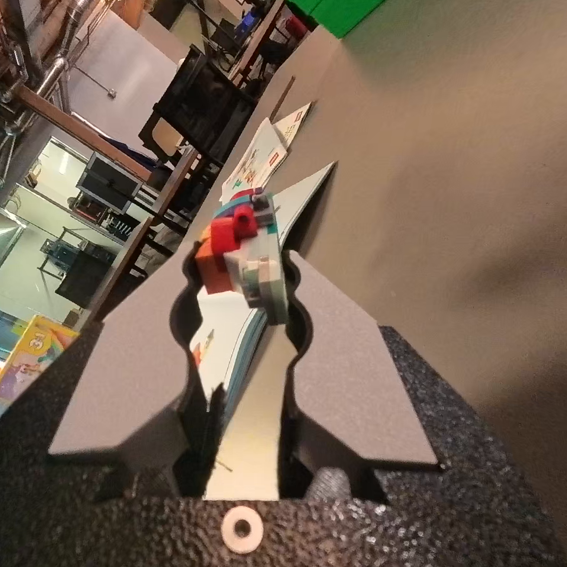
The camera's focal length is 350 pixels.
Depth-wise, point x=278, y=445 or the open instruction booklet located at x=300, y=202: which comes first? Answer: point x=278, y=445
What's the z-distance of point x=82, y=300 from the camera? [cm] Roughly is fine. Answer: ~293 cm
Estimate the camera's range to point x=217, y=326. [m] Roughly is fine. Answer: ~0.28 m
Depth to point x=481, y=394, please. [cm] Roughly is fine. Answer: ~12 cm
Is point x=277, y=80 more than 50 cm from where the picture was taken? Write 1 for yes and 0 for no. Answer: 1
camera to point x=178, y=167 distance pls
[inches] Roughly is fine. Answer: ~104 in
